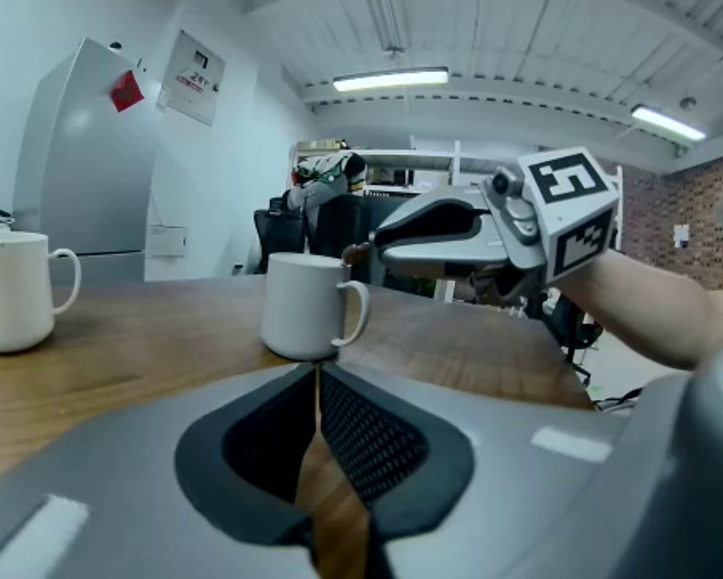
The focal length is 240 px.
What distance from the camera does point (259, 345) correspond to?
230 millimetres

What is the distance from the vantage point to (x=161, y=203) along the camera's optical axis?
1.075m

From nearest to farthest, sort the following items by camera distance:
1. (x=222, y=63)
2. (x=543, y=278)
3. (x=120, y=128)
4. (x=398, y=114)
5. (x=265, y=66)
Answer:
(x=543, y=278)
(x=120, y=128)
(x=222, y=63)
(x=265, y=66)
(x=398, y=114)

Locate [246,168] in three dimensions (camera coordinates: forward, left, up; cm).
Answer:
(171.9, 96.4, 101.6)

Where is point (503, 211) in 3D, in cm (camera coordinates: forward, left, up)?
(18.5, -12.1, 6.2)

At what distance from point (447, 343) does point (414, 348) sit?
0.187 feet

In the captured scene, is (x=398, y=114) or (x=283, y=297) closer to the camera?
(x=283, y=297)

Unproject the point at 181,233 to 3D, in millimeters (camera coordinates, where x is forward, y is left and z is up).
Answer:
(1274, 1166, 334)

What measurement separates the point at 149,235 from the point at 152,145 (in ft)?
1.882

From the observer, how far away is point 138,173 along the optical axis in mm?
685

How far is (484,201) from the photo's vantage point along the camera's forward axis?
8.14 inches

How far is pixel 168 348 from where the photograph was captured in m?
0.178

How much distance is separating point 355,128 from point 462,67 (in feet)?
4.628

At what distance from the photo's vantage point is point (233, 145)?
1.505 metres

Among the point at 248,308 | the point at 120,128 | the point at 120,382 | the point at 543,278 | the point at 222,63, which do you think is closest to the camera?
the point at 120,382

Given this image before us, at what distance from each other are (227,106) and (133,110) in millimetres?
1021

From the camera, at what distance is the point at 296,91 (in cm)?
215.4

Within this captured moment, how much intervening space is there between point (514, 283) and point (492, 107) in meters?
3.200

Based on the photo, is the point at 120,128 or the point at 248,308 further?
the point at 120,128

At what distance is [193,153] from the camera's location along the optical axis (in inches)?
46.66

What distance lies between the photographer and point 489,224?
191 mm

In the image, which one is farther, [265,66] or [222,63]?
[265,66]

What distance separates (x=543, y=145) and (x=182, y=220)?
360.2 cm
